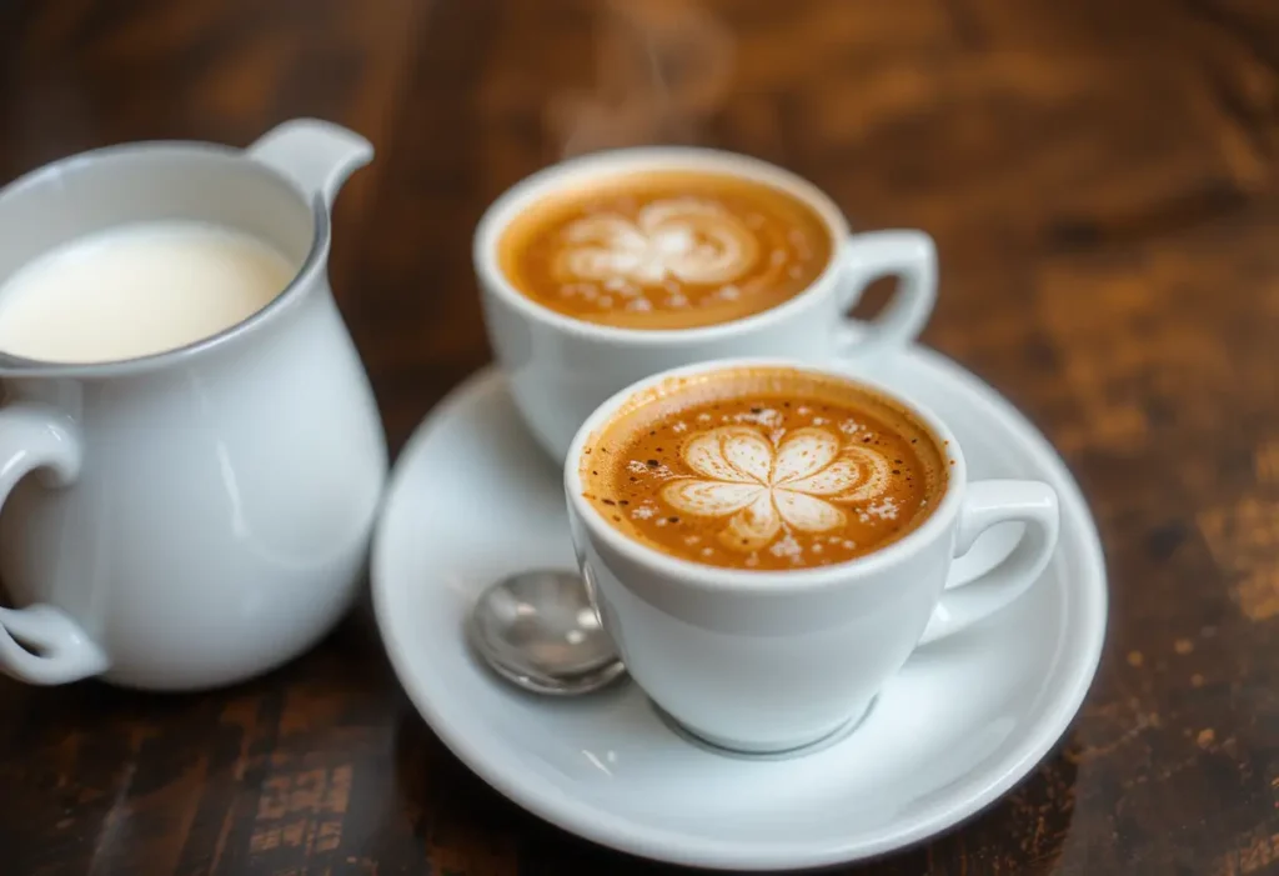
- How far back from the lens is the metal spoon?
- 39 cm
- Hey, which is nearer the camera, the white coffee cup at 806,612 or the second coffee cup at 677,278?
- The white coffee cup
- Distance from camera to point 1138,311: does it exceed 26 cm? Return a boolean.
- True
